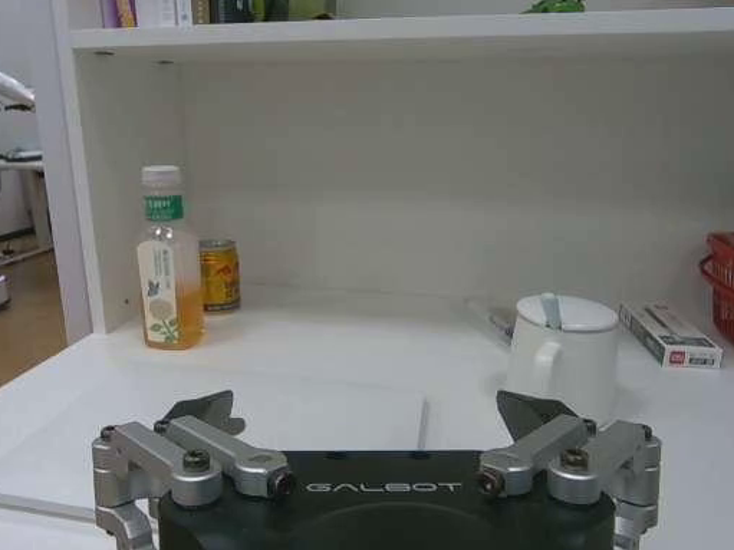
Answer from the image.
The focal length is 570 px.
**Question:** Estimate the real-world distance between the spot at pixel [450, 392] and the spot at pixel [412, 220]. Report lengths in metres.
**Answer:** My estimate is 0.316 m.

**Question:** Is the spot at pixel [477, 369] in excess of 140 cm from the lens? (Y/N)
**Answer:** N.

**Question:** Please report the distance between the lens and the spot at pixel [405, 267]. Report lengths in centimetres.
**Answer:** Depth: 82.2 cm.

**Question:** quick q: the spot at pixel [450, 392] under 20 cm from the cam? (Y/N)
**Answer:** N.

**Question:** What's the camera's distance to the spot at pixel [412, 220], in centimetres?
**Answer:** Estimated at 80.0 cm.

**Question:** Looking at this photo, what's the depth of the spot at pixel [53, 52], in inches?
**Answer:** Roughly 32.1 in from the viewpoint.

